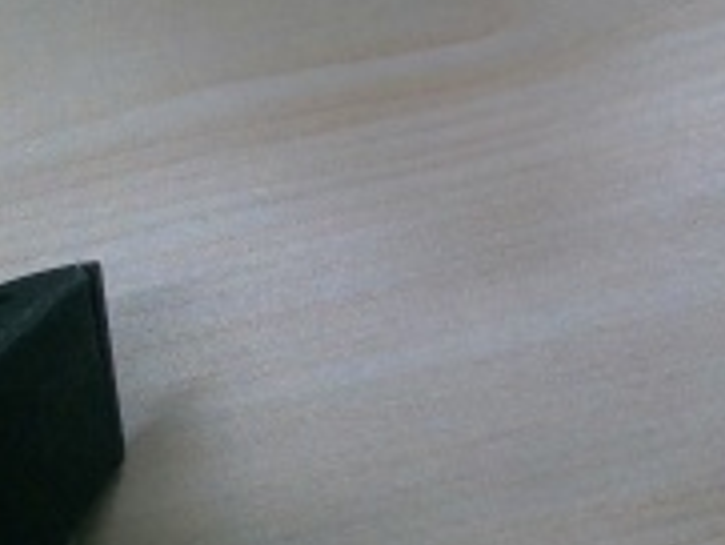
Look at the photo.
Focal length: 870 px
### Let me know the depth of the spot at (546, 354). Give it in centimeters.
9.9 cm

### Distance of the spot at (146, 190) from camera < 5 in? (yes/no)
Yes

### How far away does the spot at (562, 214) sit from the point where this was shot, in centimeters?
10.5 cm

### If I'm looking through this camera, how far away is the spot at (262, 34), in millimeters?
120 mm

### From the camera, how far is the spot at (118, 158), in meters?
0.112 m

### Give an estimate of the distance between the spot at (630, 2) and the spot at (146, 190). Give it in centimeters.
7.0 cm

